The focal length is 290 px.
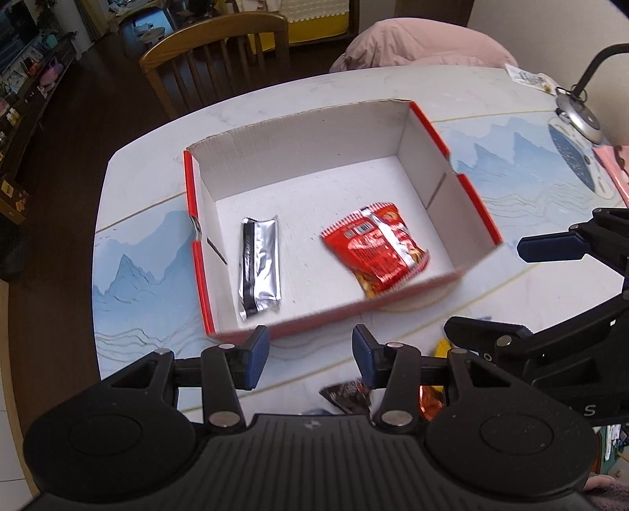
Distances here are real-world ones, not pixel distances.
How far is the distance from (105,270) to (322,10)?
194.9cm

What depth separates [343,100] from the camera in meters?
0.47

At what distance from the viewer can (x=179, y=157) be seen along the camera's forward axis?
0.43 meters

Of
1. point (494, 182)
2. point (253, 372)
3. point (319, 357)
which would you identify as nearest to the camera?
point (253, 372)

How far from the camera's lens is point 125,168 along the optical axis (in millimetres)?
432

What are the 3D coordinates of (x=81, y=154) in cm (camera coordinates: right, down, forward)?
(-160.5, -74.8, 148.6)

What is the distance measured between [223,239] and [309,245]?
113 millimetres

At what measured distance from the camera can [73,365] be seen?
1.01 m

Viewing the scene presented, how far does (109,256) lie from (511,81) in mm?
961

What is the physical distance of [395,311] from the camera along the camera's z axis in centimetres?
33.2

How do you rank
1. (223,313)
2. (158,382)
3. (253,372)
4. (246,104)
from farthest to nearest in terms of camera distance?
(246,104), (223,313), (253,372), (158,382)

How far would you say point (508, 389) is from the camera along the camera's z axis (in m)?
0.06

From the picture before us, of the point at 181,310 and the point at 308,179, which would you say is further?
the point at 308,179

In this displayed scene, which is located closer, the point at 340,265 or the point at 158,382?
the point at 158,382

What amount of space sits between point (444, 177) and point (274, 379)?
301 mm

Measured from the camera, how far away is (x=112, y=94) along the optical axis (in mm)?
1743

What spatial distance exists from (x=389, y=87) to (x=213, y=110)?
33.8cm

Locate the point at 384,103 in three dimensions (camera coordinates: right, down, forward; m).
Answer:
(0.091, -0.194, 0.317)

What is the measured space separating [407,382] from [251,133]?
12.23 inches

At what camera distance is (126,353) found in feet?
1.04

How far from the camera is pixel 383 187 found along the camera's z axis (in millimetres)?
394

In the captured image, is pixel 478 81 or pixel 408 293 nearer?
pixel 408 293

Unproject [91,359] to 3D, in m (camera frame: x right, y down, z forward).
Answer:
(-1.016, 0.453, 1.022)
